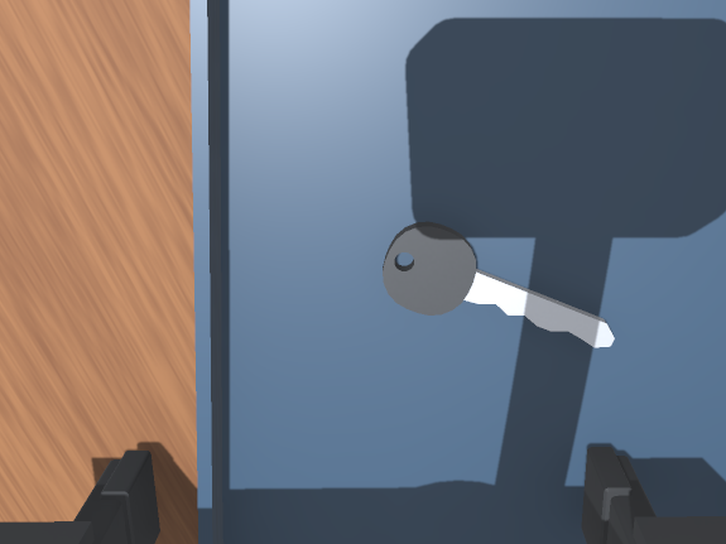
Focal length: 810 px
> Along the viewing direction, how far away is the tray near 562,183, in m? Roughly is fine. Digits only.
0.16
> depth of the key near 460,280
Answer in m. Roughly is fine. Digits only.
0.16
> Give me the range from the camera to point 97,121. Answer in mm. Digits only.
163
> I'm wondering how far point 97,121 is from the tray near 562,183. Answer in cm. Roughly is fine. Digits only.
9
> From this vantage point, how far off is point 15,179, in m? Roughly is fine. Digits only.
0.17
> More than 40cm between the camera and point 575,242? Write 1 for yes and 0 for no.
0
